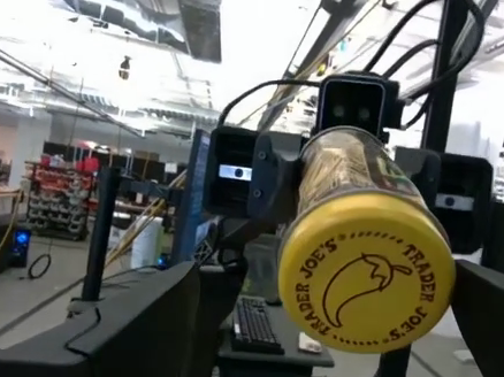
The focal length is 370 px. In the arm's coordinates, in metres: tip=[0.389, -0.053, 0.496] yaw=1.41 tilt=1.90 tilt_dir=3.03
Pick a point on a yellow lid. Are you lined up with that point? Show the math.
Yellow lid: pixel (365, 274)
Where the gripper would land if lowered vertically: (324, 275)
Gap right in the image: about 0.010 m
Gap up in the image: about -0.011 m
Image right, in the arm's axes = (cos(yaw), sin(yaw)) = (cos(1.41), sin(1.41)) = (0.160, 0.987)
Image up, in the arm's axes = (-sin(yaw), cos(yaw)) = (-0.987, 0.160)
Move = gap right * image right + gap up * image up = 0.010 * (0.160, 0.987) + (-0.011) * (-0.987, 0.160) = (0.012, 0.008) m
New position = tip + move = (0.389, -0.053) + (0.012, 0.008) = (0.401, -0.045) m
Length of the move = sqrt(0.012^2 + 0.008^2) = 0.014 m
Lined up (within 0.02 m)? 0.014 < 0.02, so yes
